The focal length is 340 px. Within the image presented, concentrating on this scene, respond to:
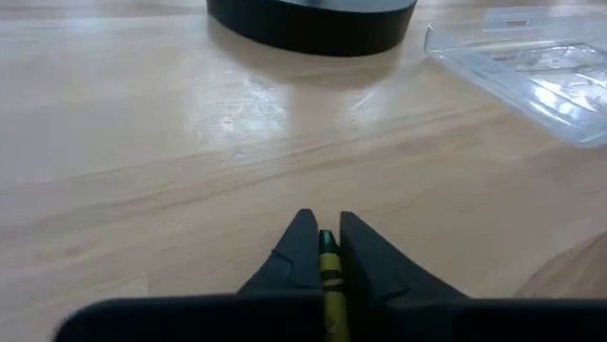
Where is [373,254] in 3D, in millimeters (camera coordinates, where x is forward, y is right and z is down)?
(76, 16, 19)

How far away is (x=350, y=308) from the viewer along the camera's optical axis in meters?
0.081

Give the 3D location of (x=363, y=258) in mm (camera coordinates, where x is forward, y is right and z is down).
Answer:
(75, 13, 19)

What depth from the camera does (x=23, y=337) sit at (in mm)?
94

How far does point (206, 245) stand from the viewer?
12.6cm

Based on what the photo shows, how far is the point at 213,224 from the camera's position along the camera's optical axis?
0.134 meters

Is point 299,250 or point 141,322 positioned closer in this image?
point 141,322

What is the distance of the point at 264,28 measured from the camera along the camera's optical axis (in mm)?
241

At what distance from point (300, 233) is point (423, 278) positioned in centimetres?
3.3

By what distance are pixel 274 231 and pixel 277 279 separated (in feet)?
0.234

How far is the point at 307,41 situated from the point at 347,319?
0.206 meters

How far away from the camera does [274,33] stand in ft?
0.790

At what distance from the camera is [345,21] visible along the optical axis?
0.233 meters

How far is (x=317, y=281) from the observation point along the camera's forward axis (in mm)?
65

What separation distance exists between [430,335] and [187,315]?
32mm

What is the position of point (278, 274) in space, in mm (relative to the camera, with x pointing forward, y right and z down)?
(66, -5, 20)

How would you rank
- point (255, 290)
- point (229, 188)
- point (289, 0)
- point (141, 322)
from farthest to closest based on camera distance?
point (289, 0) → point (229, 188) → point (255, 290) → point (141, 322)

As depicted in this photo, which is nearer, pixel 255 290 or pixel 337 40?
pixel 255 290

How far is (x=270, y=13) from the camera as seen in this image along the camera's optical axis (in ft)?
0.763

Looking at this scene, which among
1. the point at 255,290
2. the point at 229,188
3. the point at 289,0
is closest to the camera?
the point at 255,290

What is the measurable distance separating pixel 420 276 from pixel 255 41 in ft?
0.742

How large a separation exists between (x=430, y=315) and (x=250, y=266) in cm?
8.7

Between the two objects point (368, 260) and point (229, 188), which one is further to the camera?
point (229, 188)
